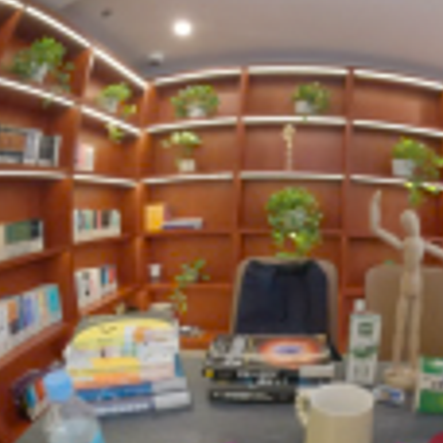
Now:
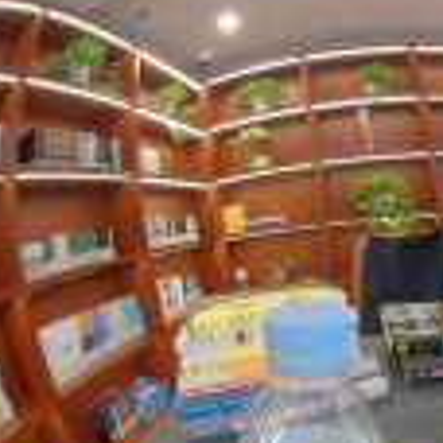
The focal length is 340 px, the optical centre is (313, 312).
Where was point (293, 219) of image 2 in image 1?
[208, 223]
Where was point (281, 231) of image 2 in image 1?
[196, 233]
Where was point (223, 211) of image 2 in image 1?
[146, 209]
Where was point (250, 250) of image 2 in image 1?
[166, 248]
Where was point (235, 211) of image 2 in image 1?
[156, 210]
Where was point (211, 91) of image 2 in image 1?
[155, 90]
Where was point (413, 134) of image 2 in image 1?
[335, 154]
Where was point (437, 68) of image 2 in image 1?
[373, 93]
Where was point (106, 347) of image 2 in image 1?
[29, 331]
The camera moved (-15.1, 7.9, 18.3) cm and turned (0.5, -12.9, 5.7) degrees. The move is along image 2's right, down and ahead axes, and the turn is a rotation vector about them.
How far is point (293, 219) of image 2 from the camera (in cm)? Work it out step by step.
In image 1: (208, 223)
Lens distortion: too large to triangulate
Estimated depth ~ 252.5 cm
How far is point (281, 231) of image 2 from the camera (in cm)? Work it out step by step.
In image 1: (196, 233)
Lens distortion: too large to triangulate
Estimated depth ~ 247.4 cm
